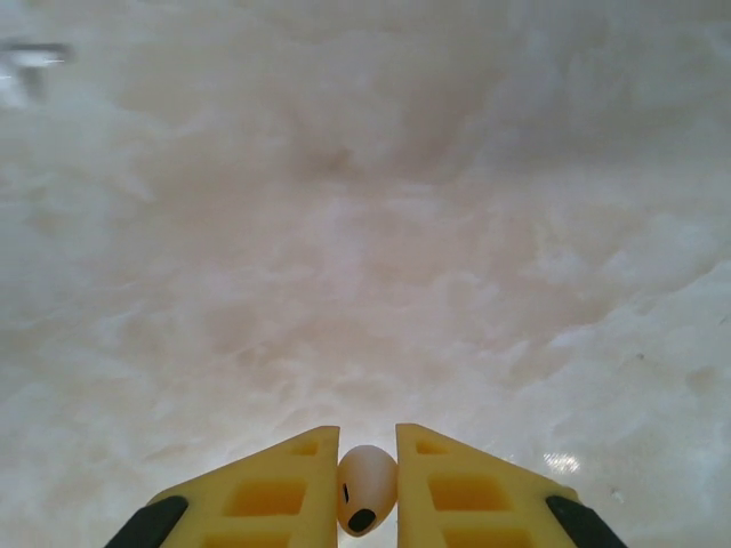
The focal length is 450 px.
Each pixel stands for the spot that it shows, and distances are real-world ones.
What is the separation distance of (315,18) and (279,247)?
0.298 feet

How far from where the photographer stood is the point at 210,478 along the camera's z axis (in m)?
0.069

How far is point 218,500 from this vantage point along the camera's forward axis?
6.4cm

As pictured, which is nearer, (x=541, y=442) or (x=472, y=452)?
(x=472, y=452)

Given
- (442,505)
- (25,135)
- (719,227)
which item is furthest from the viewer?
(25,135)

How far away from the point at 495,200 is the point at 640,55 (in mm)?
73

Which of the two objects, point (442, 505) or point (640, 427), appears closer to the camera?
point (442, 505)

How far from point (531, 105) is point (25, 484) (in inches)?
11.25

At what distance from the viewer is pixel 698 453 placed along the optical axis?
0.590 feet

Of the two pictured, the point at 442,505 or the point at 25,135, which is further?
the point at 25,135

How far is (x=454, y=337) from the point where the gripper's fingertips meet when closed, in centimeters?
9.9

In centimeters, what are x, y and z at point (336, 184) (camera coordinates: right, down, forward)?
(-1.2, -3.8, 18.2)

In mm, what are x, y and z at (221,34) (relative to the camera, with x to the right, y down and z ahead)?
(-58, -98, 179)

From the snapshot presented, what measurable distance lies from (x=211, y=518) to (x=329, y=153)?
0.147 metres

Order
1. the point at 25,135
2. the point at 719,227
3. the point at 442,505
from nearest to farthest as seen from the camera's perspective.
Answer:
the point at 442,505, the point at 719,227, the point at 25,135

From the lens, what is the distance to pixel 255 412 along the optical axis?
0.650 feet

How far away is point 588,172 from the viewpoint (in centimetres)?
17.1

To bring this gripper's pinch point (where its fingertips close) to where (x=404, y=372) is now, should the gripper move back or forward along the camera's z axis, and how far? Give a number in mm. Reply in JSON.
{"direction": "forward", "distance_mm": 95}

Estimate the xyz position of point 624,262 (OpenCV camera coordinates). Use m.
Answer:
(0.101, -0.007, 0.174)

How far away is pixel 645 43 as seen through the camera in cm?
16.3

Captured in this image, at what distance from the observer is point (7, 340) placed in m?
0.207

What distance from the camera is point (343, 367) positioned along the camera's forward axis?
191 mm

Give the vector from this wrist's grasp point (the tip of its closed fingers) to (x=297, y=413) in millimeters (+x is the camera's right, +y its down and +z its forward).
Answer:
(-30, 24, 103)

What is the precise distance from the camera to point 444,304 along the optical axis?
7.21 inches

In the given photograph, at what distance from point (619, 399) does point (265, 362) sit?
5.80 inches

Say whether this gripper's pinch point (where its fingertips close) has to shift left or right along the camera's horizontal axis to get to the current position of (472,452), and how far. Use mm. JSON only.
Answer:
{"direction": "right", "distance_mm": 18}

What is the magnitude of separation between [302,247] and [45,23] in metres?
0.142
